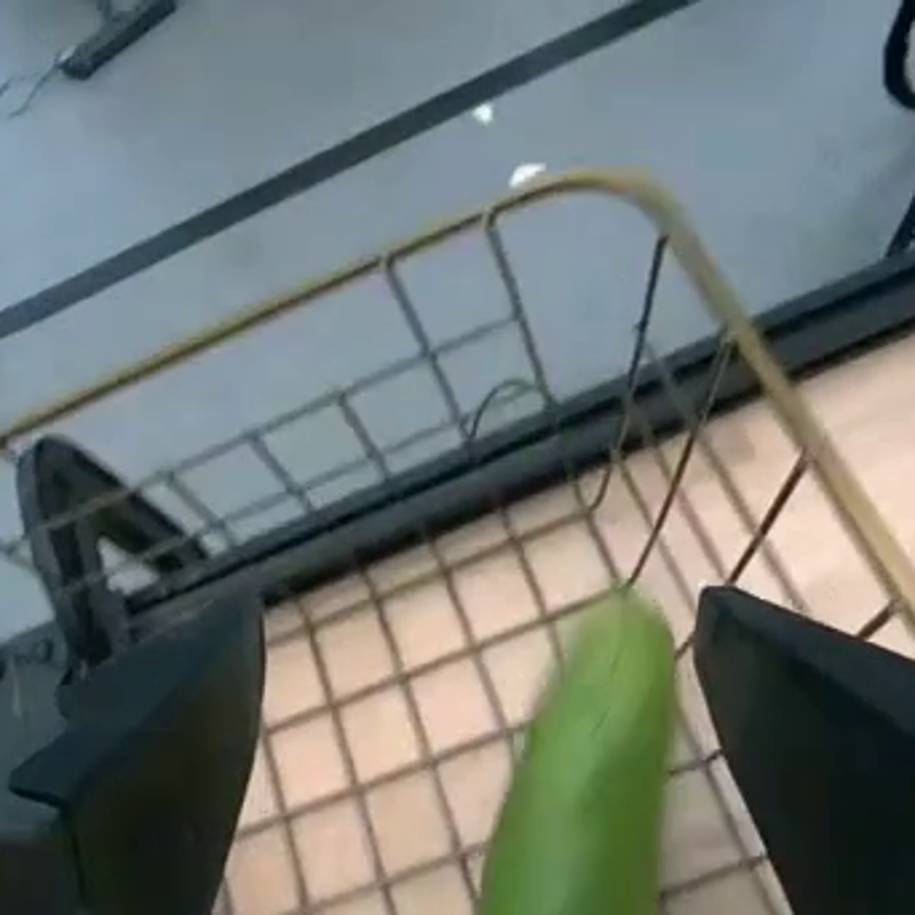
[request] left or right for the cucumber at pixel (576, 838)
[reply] For the cucumber at pixel (576, 838), it's right.
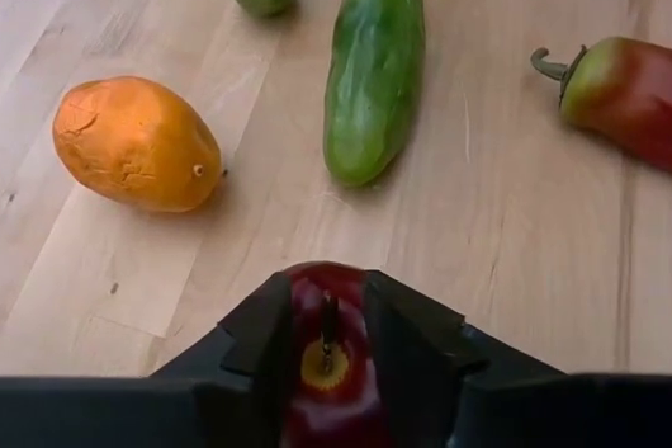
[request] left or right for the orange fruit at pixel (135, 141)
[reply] For the orange fruit at pixel (135, 141), it's left.
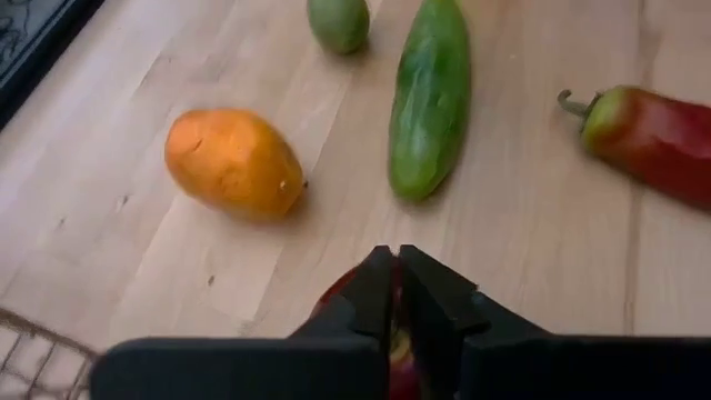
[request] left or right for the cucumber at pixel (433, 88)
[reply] For the cucumber at pixel (433, 88), it's right.
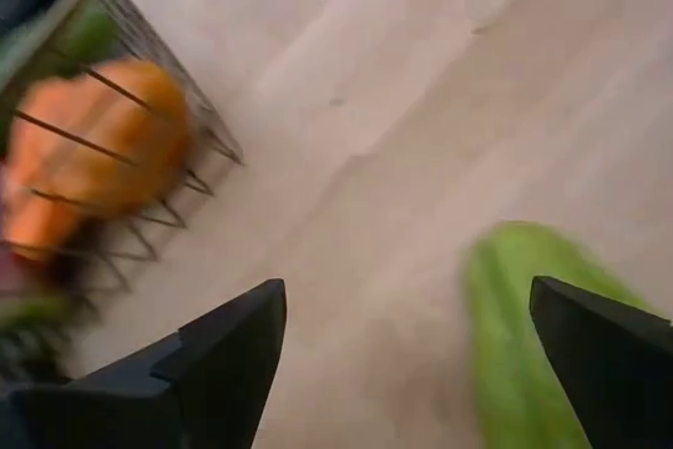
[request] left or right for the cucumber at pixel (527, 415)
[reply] For the cucumber at pixel (527, 415), it's right.
